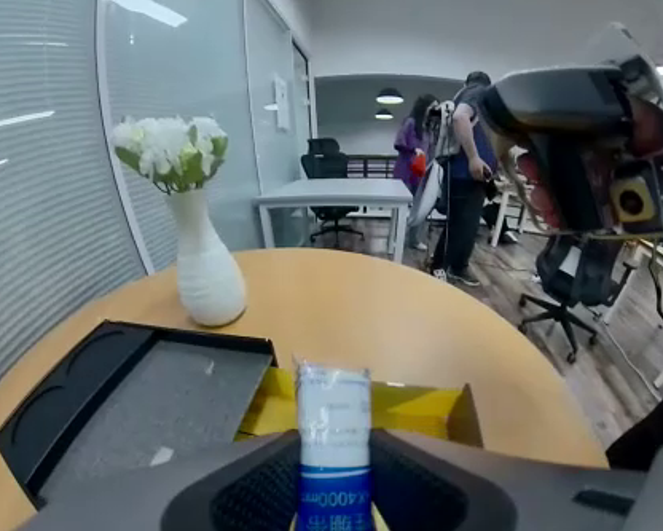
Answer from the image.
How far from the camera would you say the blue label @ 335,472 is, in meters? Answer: 0.075m
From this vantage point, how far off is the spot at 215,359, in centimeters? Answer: 20.1cm
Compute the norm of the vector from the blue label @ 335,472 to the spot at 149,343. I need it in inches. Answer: 9.5in
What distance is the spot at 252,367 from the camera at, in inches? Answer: 7.6in
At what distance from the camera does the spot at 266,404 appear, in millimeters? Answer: 213mm
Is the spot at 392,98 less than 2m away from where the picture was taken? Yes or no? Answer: no
